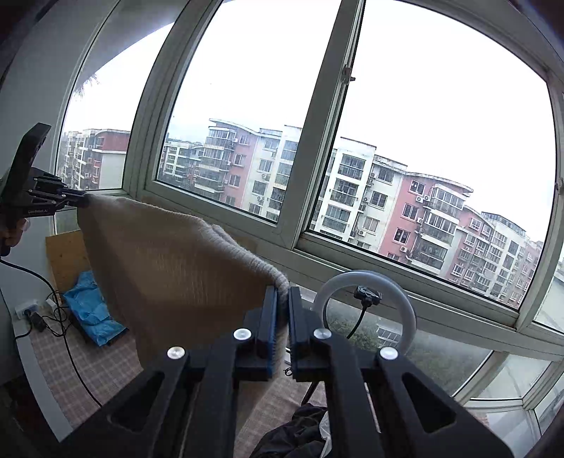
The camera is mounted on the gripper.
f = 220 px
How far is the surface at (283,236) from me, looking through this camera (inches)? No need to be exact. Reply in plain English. The depth of the surface at (283,236) is 25 in.
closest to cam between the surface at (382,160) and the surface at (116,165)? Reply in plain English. Between the surface at (382,160) and the surface at (116,165), the one more in the foreground is the surface at (382,160).
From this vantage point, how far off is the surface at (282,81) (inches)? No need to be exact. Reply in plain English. The surface at (282,81) has a depth from the camera of 23 in.
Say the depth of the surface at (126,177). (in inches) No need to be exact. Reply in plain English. The depth of the surface at (126,177) is 29 in.
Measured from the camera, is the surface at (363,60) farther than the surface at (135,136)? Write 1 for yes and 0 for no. 0
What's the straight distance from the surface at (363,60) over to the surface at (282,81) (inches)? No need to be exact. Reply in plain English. Going straight from the surface at (363,60) to the surface at (282,81) covers 11 in.
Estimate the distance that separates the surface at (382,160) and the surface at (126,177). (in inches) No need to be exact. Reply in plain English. The direct distance between the surface at (382,160) and the surface at (126,177) works out to 39 in.
